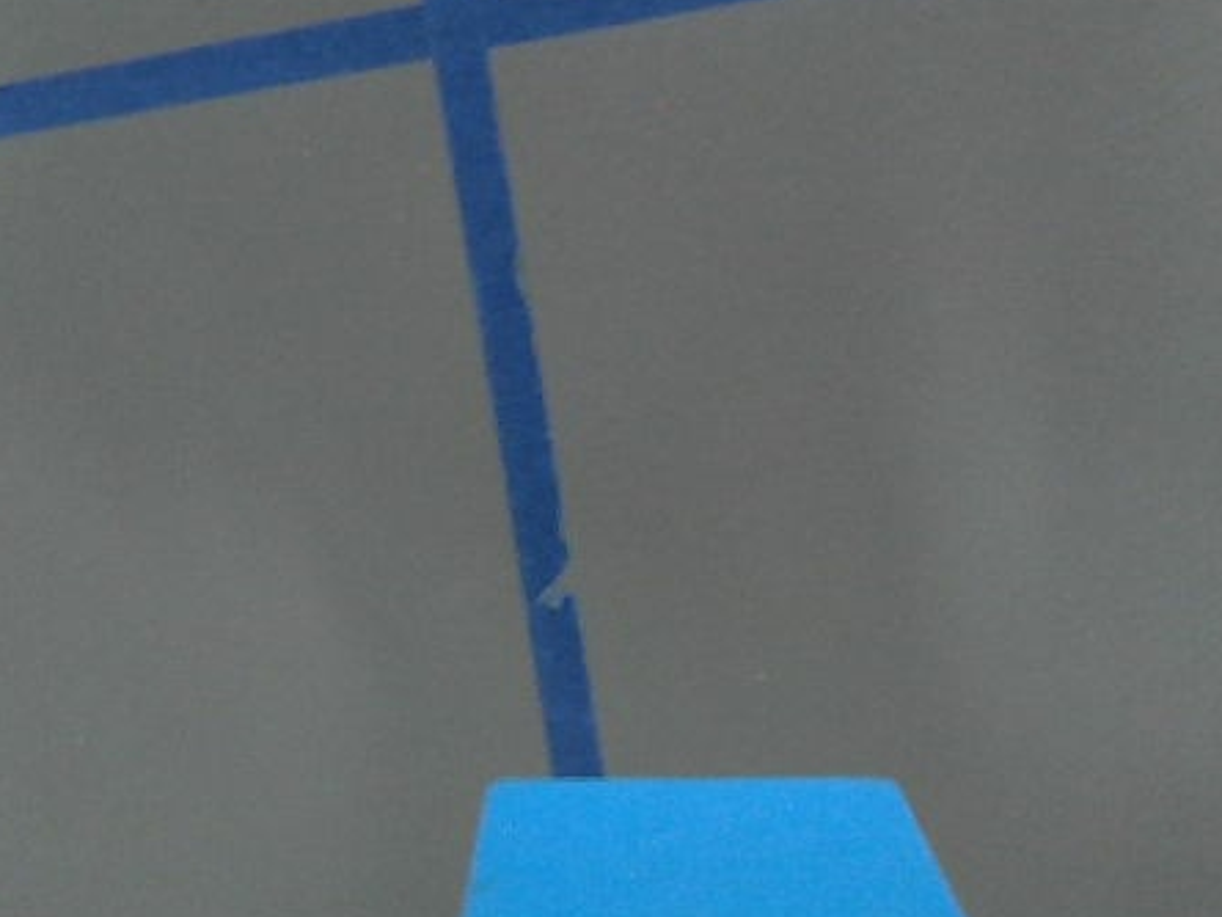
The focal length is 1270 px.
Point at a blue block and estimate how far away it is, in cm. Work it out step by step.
Position in the image: (656, 893)
Edges: (469, 897), (950, 897)
Size in pixels = 950 - 469 = 481 px
Physical size ≈ 4.6 cm
Distance = focal length · physical size / size in pixels = 1270 · 4.6 / 481 = 12.1 cm
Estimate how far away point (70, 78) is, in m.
0.231
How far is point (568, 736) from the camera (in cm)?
22.7
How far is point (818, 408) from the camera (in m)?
0.215
